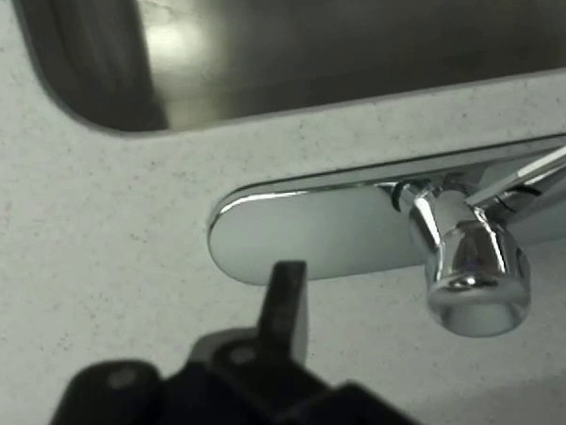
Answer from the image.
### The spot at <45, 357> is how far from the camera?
The camera is 406 mm from the spot at <45, 357>.

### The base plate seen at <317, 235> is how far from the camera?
The camera is 370 mm from the base plate seen at <317, 235>.

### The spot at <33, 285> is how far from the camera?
The camera is 384 mm from the spot at <33, 285>.

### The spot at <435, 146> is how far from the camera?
The camera is 364 mm from the spot at <435, 146>.

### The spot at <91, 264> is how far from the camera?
The camera is 381 mm from the spot at <91, 264>.

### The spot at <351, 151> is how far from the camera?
The camera is 362 mm from the spot at <351, 151>.

